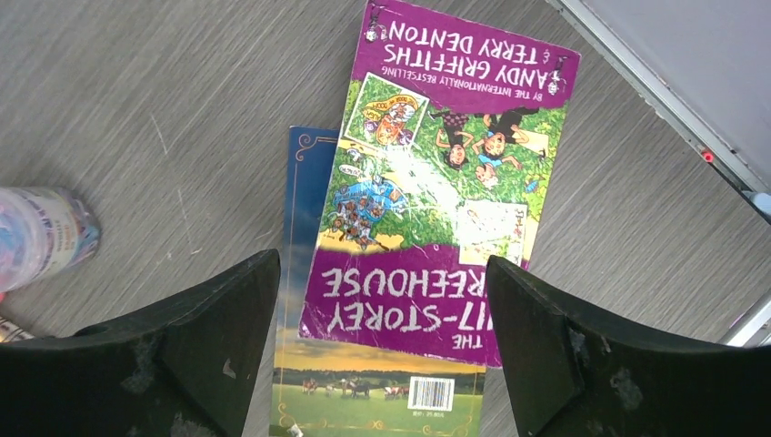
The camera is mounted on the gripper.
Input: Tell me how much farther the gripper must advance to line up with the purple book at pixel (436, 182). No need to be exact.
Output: 8 centimeters.
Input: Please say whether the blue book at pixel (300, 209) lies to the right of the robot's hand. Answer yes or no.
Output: no
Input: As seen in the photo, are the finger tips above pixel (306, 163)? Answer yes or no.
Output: No.
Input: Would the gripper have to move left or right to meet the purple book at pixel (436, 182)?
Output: Right, judging by the image.
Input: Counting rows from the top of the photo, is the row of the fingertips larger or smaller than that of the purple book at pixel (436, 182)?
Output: The row number is larger for the fingertips.
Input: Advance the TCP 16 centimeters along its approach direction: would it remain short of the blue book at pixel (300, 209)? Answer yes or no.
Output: no
